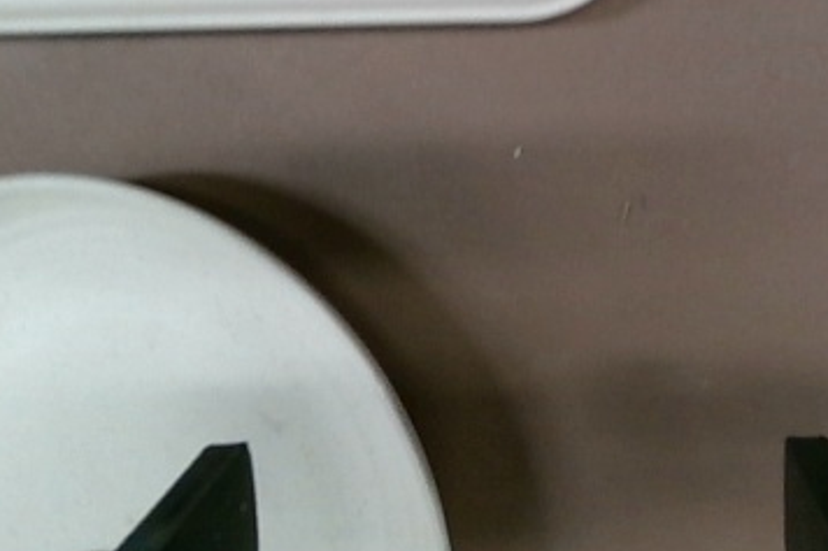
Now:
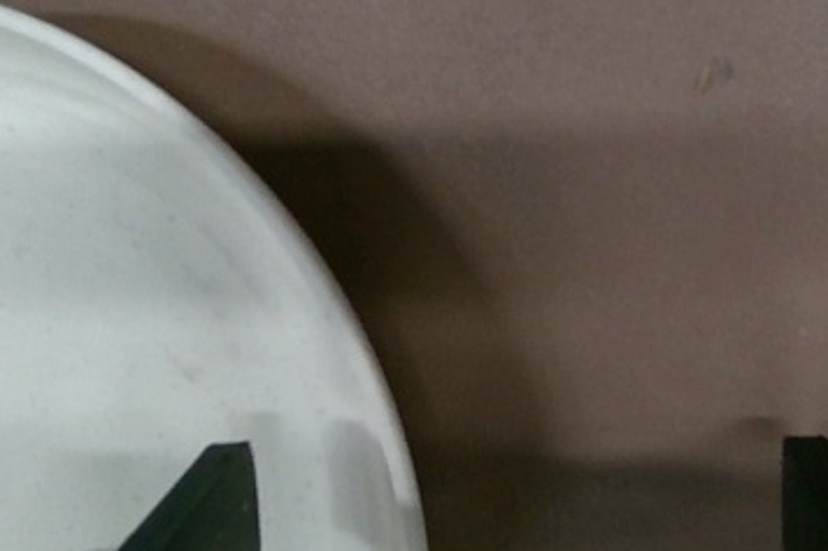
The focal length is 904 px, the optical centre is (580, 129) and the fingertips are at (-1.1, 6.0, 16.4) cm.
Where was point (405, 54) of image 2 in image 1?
[416, 195]
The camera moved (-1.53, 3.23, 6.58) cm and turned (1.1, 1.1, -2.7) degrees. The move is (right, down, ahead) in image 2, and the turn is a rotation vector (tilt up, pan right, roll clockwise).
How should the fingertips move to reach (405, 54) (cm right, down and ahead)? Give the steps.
In image 1: (416, 195)
Lens distortion: small
Without the rotation = (416, 195) rotated by (-1.1, -1.1, 2.7) degrees = (394, 204)
Shift in y = 204 - 54 = 150 px
Pixels from centre = 204 - 129 = 75 px
Depth = (focal length × move down - pixels from centre × move ahead) / shift = (904 × 3.23 - 75 × 6.58) / 150 = (2919.92 - 493.5) / 150 = 2426.42 / 150 = 16.2 cm
Right of the camera = (x - centre x) × depth / focal length = (405 - 580) × 16.2 / 904 = -3.1 cm
Down from the camera = (y - centre y) × depth / focal length = (54 - 129) × 16.2 / 904 = -1.3 cm
From the fingertips = (right, down, depth) - fingertips = (-3.1, -1.3, 16.2) - (-1.1, 6.0, 16.4) = (-2.0, -7.3, -0.2) cm
Would the fingertips close on that exact spot? no
